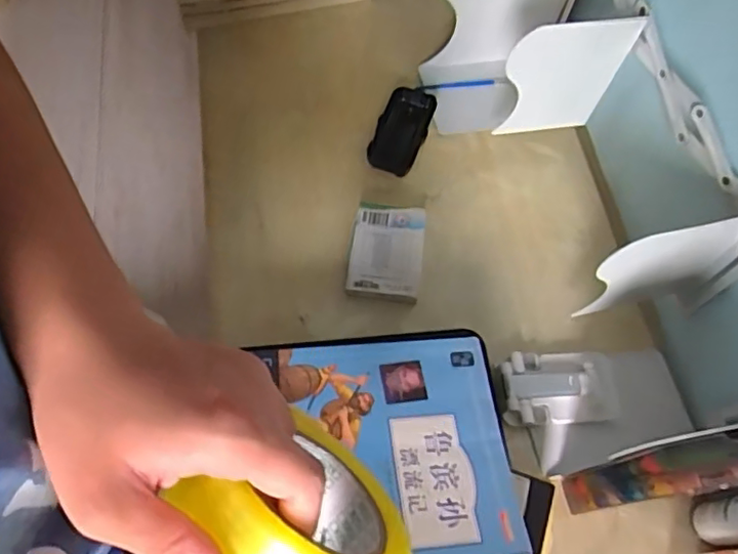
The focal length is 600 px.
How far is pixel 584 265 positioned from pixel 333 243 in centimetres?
25.6

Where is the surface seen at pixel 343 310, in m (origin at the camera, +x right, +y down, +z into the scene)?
(-0.025, 0.033, 0.584)

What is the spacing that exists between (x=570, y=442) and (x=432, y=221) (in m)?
0.254

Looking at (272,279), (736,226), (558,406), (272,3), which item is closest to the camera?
(736,226)

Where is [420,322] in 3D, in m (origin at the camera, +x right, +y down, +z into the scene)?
(0.050, 0.044, 0.582)

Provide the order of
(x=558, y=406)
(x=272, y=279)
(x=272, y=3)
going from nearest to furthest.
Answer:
(x=558, y=406) → (x=272, y=279) → (x=272, y=3)

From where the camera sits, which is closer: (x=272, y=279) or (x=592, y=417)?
(x=592, y=417)

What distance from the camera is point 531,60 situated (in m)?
0.562

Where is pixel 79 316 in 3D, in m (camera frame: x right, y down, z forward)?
(-0.114, 0.016, 0.233)

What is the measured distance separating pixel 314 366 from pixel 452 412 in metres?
0.111

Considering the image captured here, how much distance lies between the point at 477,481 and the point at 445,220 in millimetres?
296

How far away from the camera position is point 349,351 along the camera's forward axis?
0.470 m

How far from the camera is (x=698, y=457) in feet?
1.239

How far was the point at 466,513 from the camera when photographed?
0.408 m

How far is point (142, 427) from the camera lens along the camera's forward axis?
0.212m

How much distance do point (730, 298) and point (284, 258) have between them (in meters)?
0.405

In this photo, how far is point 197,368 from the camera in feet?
0.753

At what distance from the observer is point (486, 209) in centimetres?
65.1

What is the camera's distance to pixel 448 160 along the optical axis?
0.673 m

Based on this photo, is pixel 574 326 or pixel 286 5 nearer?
pixel 574 326

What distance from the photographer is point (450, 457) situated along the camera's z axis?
0.431 metres

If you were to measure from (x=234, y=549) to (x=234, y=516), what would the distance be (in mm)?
13

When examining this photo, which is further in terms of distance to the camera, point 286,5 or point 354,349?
point 286,5
